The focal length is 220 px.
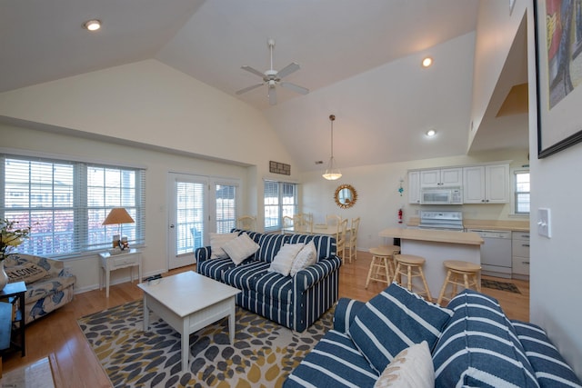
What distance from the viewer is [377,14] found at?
2723 mm

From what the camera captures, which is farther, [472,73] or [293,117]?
[293,117]

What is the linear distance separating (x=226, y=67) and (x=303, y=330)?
158 inches

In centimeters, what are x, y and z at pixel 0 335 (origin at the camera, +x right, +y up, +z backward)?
(-235, -115, -181)

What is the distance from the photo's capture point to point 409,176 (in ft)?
17.0

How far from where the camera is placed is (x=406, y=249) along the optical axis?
3246 mm

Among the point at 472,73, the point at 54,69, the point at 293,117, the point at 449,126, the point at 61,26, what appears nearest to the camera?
the point at 61,26

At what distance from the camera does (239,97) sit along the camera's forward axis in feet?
16.1

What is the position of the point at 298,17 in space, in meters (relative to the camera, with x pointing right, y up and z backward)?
(0.10, 2.17, -2.75)

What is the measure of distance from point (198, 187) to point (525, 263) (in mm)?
6217

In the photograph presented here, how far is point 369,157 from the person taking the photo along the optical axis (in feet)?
19.2

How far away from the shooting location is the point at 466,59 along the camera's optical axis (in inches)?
133

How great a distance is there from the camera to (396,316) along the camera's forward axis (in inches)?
48.4

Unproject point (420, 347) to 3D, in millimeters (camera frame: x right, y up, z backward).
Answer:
(536, -636, -925)

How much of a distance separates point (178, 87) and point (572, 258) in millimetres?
4855

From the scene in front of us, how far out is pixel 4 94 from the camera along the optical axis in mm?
2541

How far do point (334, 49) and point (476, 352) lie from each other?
12.3ft

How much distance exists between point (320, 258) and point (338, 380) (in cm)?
174

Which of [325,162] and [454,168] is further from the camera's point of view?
[325,162]

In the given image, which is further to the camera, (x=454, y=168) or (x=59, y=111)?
(x=454, y=168)

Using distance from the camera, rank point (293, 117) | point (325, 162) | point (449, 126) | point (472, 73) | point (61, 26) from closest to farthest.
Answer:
point (61, 26)
point (472, 73)
point (449, 126)
point (293, 117)
point (325, 162)

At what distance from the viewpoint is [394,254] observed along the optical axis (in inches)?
134

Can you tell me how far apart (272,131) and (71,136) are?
4011 mm
